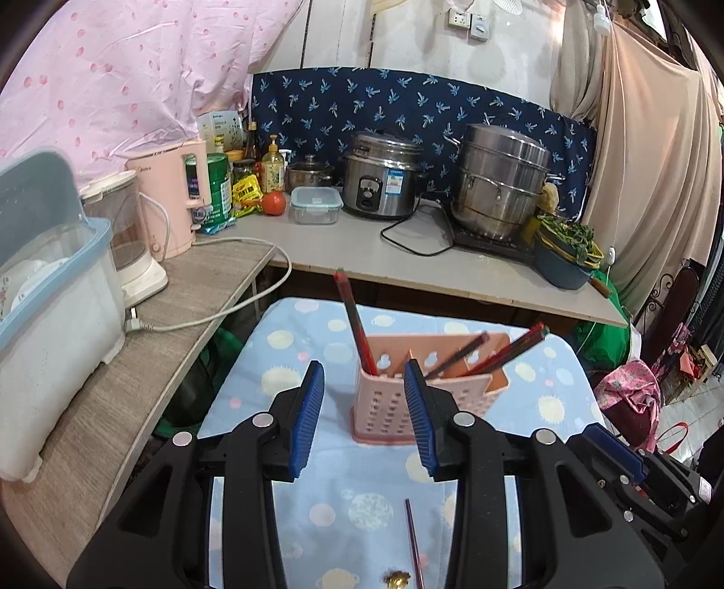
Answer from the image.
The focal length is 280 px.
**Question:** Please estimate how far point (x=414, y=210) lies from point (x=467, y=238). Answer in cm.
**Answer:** Looks like 31.7 centimeters.

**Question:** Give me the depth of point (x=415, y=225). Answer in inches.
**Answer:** Somewhere near 34.6 inches.

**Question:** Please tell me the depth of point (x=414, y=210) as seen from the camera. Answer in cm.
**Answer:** The depth is 100.8 centimeters.

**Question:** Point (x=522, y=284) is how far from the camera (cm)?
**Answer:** Point (x=522, y=284) sits about 66.5 centimeters away.

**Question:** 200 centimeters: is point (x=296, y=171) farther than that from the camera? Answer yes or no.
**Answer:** No

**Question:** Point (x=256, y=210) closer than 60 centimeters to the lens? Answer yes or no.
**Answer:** No

